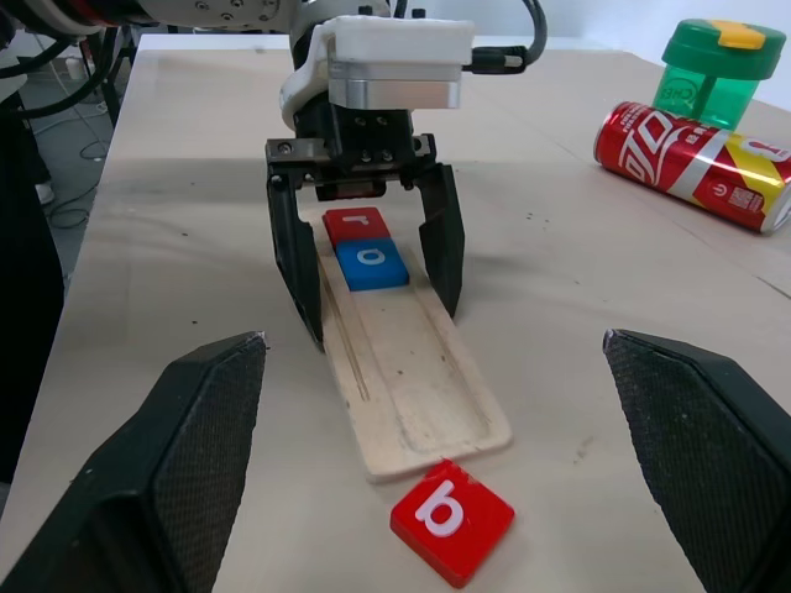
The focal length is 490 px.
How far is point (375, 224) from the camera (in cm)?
28.5
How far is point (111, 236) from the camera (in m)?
0.279
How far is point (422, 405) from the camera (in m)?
0.195
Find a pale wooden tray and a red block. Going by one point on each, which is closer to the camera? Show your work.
Pale wooden tray: pixel (422, 404), depth ≈ 19.6 cm
Red block: pixel (451, 519), depth ≈ 15.5 cm
Comparison: 15.5 < 19.6
Closer: red block
